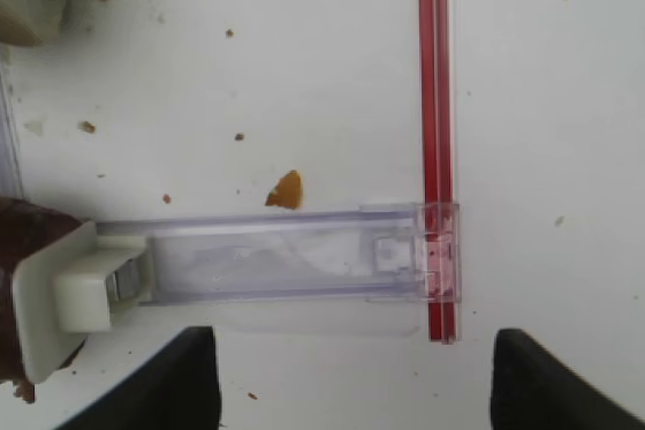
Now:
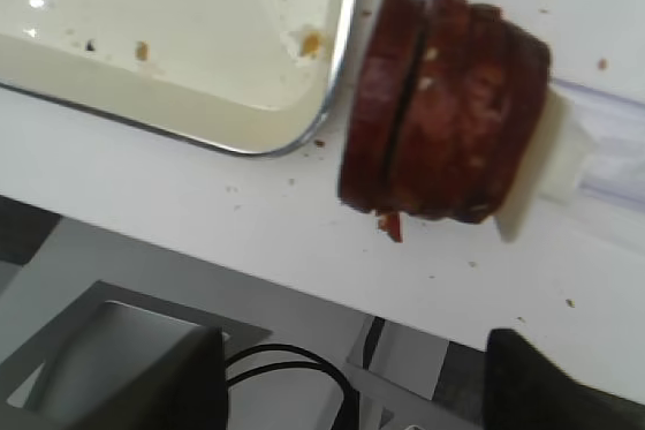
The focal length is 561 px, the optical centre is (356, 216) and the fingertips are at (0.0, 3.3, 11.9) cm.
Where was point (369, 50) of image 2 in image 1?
out of view
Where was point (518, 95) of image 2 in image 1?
[2, 265]
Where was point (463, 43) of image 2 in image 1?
out of view
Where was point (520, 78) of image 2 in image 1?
[12, 251]
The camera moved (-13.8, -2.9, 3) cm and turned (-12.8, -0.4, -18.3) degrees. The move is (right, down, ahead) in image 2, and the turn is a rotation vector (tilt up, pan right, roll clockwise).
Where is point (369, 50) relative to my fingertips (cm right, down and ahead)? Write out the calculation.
In image 1: out of view, so can't triangulate
Depth ≈ 13.1 cm
Right of the camera = (x - centre x) · depth / focal length = (369 - 356) · 13.1 / 561 = 0.3 cm
Down from the camera = (y - centre y) · depth / focal length = (50 - 216) · 13.1 / 561 = -3.9 cm
Offset = (right, down, depth) - fingertips = (0.3, -3.9, 13.1) - (0.0, 3.3, 11.9) = (0.3, -7.2, 1.2) cm
Would the fingertips close on that exact spot? no
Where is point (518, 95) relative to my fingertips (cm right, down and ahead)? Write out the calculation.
In image 1: (2, 265)
Lens distortion: small
Corrected for the turn = (2, 265) rotated by (12.8, 0.4, 18.3) degrees = (20, 25)
Parallax in x = 20 - 518 = -498 px
Pixels from centre = 20 - 356 = -336 px
Depth = (focal length · move right - pixels from centre · move ahead) / parallax = (561 · (-13.8) - (-336) · 3) / (-498) = (-7741.8 - (-1008)) / (-498) = -6733.8 / (-498) = 13.5 cm
Right of the camera = (x - centre x) · depth / focal length = (518 - 356) · 13.5 / 561 = 3.9 cm
Down from the camera = (y - centre y) · depth / focal length = (95 - 216) · 13.5 / 561 = -2.9 cm
Offset = (right, down, depth) - fingertips = (3.9, -2.9, 13.5) - (0.0, 3.3, 11.9) = (3.9, -6.2, 1.6) cm
Would the fingertips close on that exact spot? no
